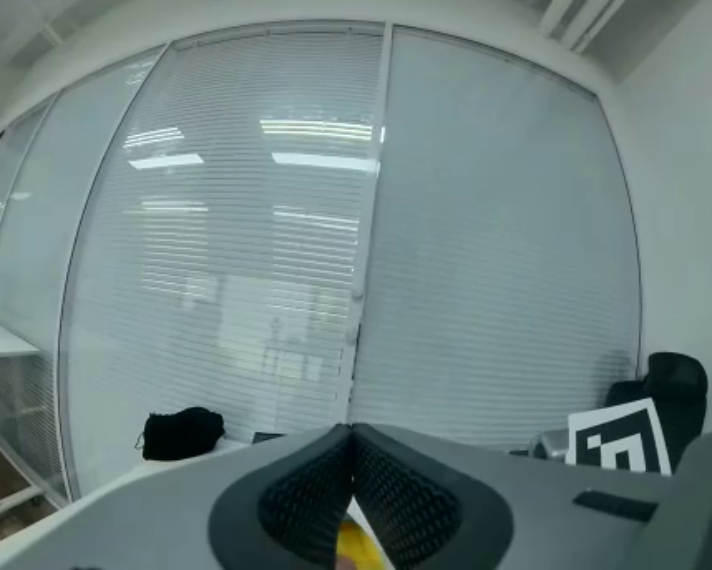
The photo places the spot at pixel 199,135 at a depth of 71.7 cm.
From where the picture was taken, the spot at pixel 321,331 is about 61.0 cm away.
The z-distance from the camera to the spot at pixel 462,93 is 77.6 cm.
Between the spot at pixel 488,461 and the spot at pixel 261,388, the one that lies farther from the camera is the spot at pixel 261,388.
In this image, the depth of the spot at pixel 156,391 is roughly 56.5 cm.
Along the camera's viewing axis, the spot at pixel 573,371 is 61.0 cm out.
